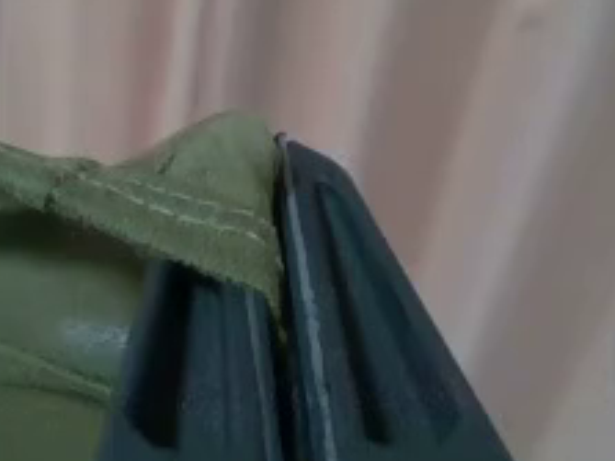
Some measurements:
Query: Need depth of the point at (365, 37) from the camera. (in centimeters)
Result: 87.4
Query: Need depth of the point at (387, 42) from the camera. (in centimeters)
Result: 86.5
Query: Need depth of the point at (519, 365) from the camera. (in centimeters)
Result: 99.6
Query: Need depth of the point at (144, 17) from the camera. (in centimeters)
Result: 96.8
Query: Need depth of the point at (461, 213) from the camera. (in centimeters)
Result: 93.5
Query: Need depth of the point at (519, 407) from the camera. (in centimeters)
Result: 102.3
